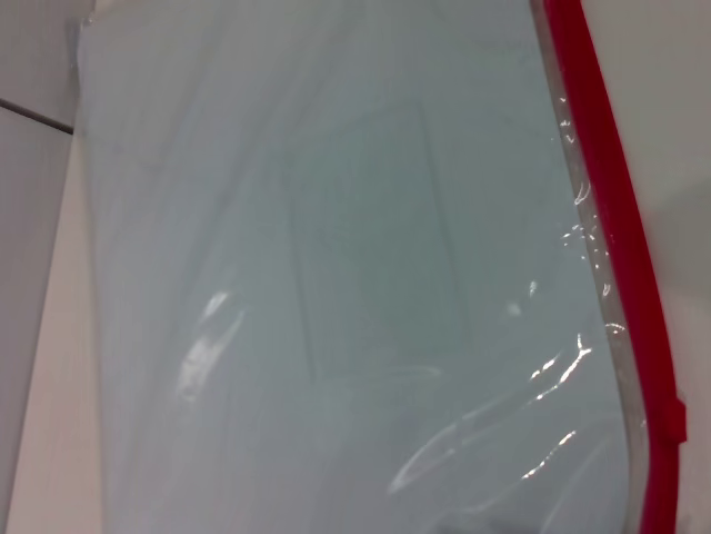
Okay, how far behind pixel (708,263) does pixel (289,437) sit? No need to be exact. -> Roughly 7 cm farther from the camera.
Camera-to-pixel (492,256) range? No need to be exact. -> Approximately 24 cm.
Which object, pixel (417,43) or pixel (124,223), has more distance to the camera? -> Pixel (124,223) is deeper.
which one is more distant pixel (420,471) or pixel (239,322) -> Pixel (239,322) is the more distant one.
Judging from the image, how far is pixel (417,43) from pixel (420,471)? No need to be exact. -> About 16 cm, straight-line.
